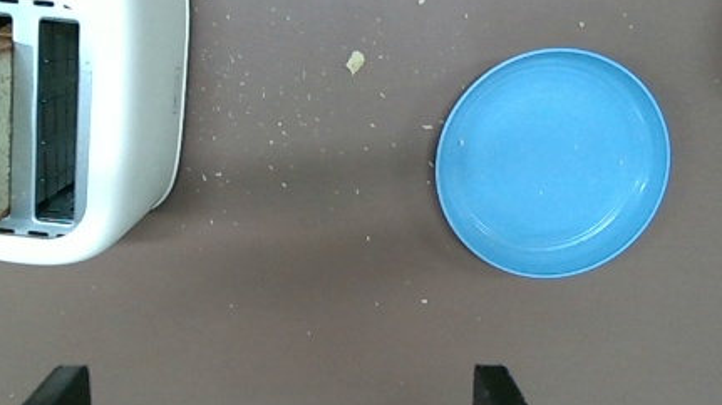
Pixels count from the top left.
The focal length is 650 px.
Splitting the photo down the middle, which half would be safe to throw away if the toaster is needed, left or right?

right

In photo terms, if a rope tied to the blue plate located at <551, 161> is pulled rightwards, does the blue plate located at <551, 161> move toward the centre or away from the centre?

away from the centre

